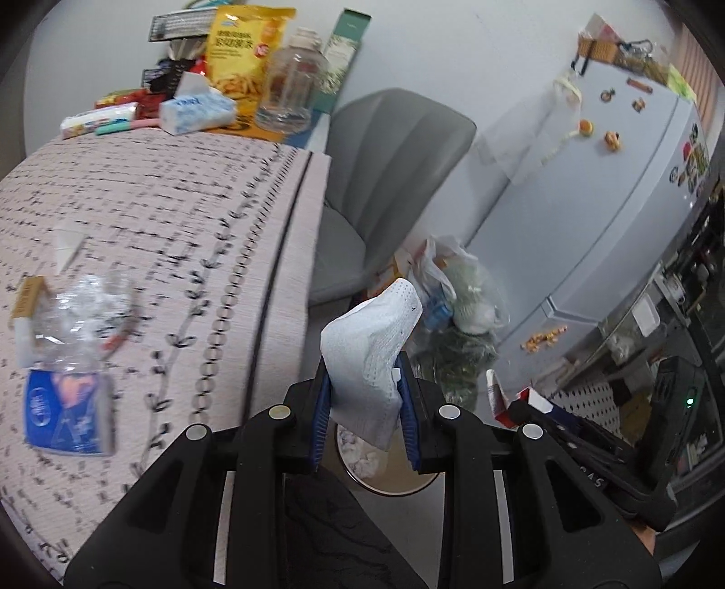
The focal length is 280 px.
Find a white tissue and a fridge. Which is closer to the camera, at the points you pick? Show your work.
White tissue: pixel (361, 344), depth: about 10.1 cm
Fridge: pixel (567, 242), depth: about 67.1 cm
Depths: 10.1 < 67.1
Closer: white tissue
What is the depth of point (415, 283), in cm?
105.0
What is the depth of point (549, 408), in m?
0.190
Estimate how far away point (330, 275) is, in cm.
67.7
